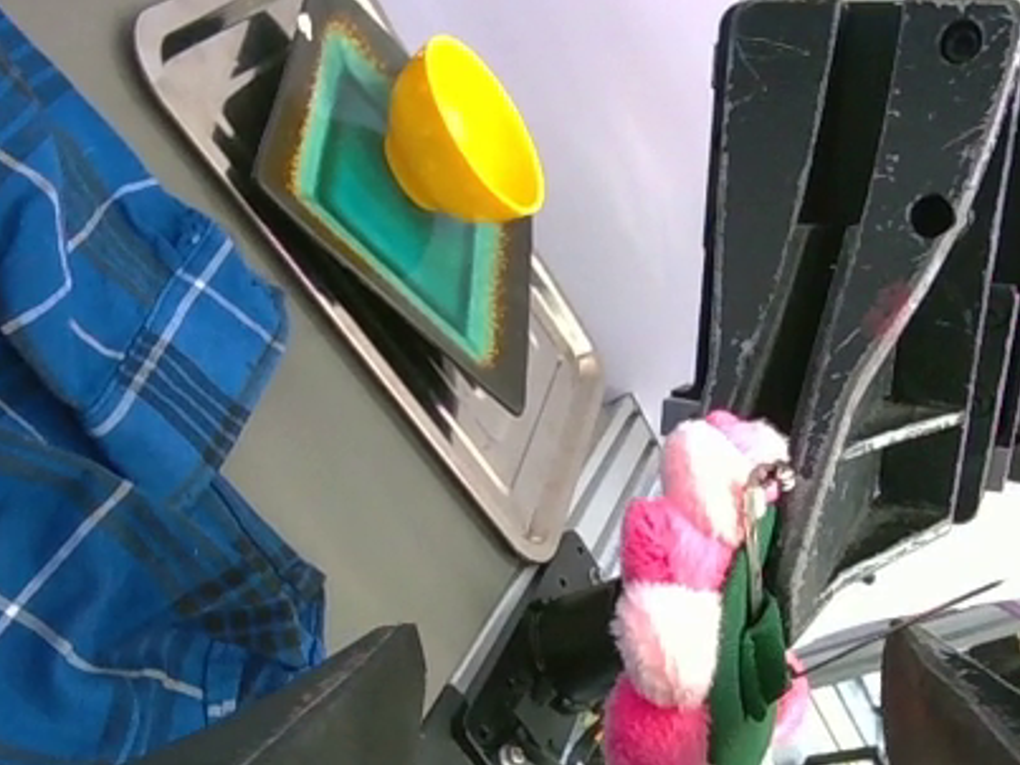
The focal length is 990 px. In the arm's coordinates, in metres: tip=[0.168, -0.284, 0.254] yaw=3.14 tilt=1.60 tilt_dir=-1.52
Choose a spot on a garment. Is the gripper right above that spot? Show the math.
Garment: at (49, 591)
Where the gripper would land: (644, 645)
Gap right in the image ≈ -0.003 m
Gap up in the image ≈ 0.104 m
Image right, in the arm's axes = (cos(yaw), sin(yaw)) = (cos(3.14), sin(3.14)) = (-1.000, 0.002)
Image up, in the arm's axes = (-sin(yaw), cos(yaw)) = (-0.002, -1.000)
Move = gap right × image right + gap up × image up = -0.003 × (-1.000, 0.002) + 0.104 × (-0.002, -1.000) = (0.003, -0.104) m
New position = tip + move = (0.168, -0.284) + (0.003, -0.104) = (0.171, -0.388) m
Distance to move = √(0.003² + (-0.104)²) = 0.104 m
Lined up (within 0.02 m)? 0.104 ≥ 0.02, so no
